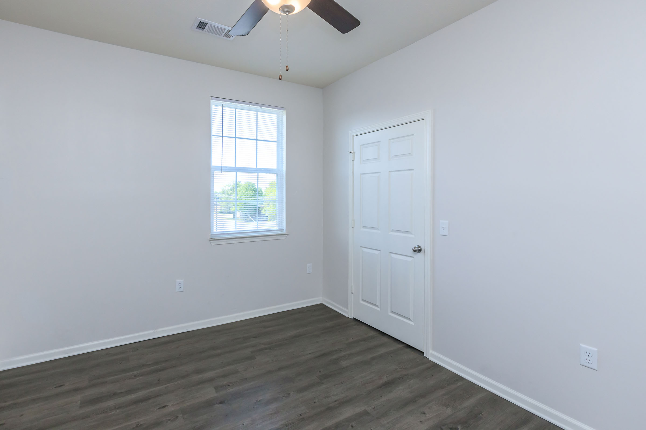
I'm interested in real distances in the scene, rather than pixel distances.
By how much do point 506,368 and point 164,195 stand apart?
3.23 metres

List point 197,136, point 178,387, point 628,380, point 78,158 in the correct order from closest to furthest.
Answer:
point 628,380 < point 178,387 < point 78,158 < point 197,136

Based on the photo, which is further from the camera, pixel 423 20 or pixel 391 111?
pixel 391 111

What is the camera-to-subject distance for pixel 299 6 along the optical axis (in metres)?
1.61

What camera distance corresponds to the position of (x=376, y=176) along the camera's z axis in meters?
3.31

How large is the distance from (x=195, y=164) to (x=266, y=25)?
59.8 inches

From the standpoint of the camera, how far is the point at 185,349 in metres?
2.94

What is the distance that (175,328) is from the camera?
3.29 m

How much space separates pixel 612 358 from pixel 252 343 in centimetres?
262

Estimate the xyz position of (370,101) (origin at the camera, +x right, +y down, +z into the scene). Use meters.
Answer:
(0.49, -1.18, 3.38)

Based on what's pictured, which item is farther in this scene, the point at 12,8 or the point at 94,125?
the point at 94,125

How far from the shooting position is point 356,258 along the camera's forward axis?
143 inches

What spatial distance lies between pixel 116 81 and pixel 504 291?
3660 mm

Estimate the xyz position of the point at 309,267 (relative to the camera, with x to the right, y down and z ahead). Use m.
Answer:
(-0.17, 0.67, 4.12)

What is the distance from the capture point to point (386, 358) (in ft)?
9.06

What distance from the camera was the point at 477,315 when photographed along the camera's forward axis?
2.42m

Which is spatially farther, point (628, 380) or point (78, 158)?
point (78, 158)

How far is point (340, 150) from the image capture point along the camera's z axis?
12.6 ft

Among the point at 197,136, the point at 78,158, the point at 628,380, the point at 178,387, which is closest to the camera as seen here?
the point at 628,380

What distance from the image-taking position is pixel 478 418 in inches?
78.7

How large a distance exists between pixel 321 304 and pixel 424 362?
169 cm

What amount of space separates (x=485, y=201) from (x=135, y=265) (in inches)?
122

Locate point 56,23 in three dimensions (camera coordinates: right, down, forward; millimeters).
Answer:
(-2106, -1515, 2570)
